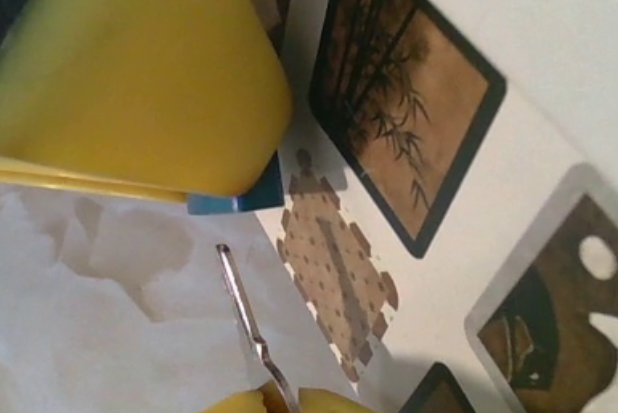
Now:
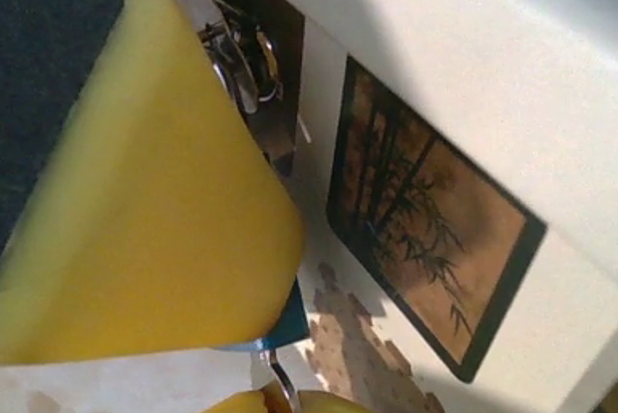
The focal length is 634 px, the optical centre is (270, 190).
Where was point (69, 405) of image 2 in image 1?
[110, 205]
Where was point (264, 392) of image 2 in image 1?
on the gripper
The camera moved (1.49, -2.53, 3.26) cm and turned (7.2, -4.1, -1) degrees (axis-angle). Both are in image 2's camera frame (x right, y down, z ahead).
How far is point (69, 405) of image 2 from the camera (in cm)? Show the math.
Same point in image 1: (110, 205)
Lens distortion: small
Corrected for the turn = (110, 205) rotated by (-7.2, 4.1, 1) degrees = (155, 282)
Shift in y = 282 - 405 = -123 px
Pixels from centre = 282 - 190 = 92 px
Depth = (focal length * move down - pixels from centre * move ahead) / shift = (634 * (-2.53) - 92 * 3.26) / (-123) = (-1604.02 - 299.92) / (-123) = -1903.94 / (-123) = 15.5 cm
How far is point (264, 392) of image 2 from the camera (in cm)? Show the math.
Same point in image 1: it moves with the camera, so can't triangulate
Estimated depth ≈ 9.0 cm
